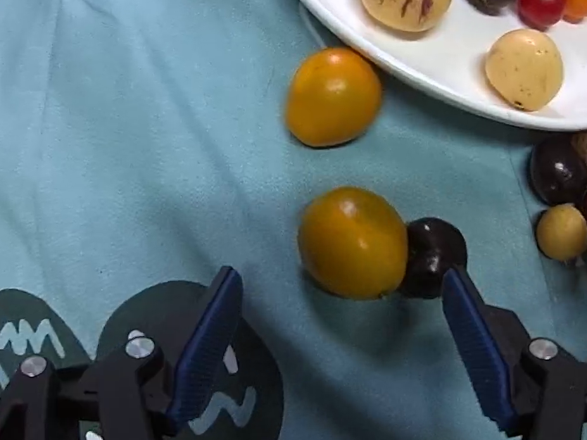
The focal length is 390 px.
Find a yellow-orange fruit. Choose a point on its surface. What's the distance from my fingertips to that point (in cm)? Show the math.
Where the fingertips would meet: pixel (341, 273), depth ≈ 13.1 cm
Yellow-orange fruit: pixel (351, 241), depth ≈ 12.4 cm
Forward = object depth - fingertip depth = 12.4 - 13.1 = -0.7 cm
Right of the fingertips ≈ 0.3 cm
Down from the fingertips ≈ -1.2 cm
Straight-line distance = √(forward² + right² + down²) = √((-0.7)² + 0.3² + (-1.2)²) = 1.4 cm
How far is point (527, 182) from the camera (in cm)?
17.8
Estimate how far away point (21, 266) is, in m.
0.12
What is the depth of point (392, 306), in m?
0.15
